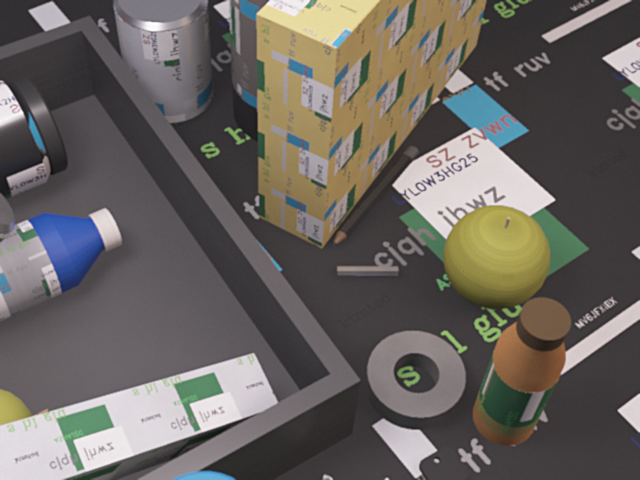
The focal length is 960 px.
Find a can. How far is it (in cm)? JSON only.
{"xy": [168, 53], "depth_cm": 75.9}
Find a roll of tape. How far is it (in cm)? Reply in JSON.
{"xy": [404, 401], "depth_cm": 65.2}
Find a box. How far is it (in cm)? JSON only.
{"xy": [346, 97], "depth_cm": 64.4}
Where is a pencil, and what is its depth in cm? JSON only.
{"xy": [376, 195], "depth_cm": 77.4}
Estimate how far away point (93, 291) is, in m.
0.714
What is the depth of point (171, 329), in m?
0.697
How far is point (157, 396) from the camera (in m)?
0.576
